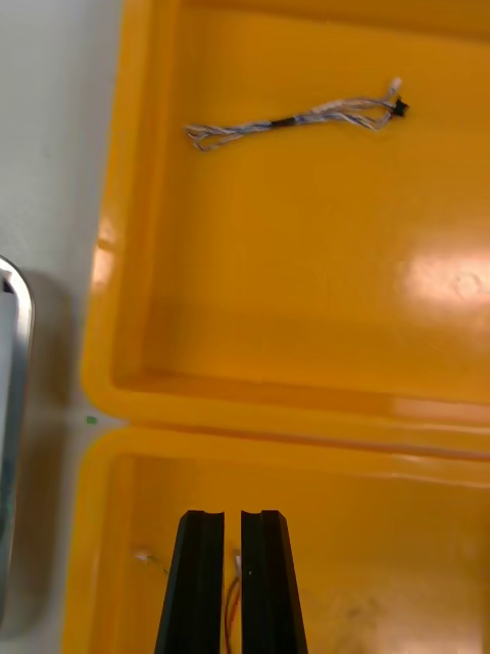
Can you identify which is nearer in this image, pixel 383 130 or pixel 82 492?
pixel 82 492

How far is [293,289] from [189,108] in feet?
0.485

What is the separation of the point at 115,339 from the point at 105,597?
6.14 inches

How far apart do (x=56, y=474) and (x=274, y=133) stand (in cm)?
28.6

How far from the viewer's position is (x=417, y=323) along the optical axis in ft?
0.943

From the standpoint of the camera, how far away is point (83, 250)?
0.929 feet

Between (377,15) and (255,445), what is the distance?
0.306 meters

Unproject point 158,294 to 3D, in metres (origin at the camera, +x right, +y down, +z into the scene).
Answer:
(-0.054, -0.022, 0.282)

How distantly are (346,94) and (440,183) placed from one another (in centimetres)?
9.3

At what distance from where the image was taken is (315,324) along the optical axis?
0.285 m

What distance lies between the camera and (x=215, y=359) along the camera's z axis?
28.2 cm

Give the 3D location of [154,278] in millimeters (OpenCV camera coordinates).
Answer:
(-57, -34, 282)

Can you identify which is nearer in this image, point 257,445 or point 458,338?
point 257,445

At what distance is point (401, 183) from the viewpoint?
0.288 m

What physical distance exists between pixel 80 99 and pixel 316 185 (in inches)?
7.08

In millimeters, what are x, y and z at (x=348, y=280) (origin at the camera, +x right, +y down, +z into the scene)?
(80, -33, 286)

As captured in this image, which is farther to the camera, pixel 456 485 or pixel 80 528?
pixel 456 485

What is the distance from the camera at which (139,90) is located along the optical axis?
0.724ft

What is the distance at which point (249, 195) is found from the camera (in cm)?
28.4

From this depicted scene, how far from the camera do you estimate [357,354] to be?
11.24 inches

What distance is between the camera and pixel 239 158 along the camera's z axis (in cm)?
28.5
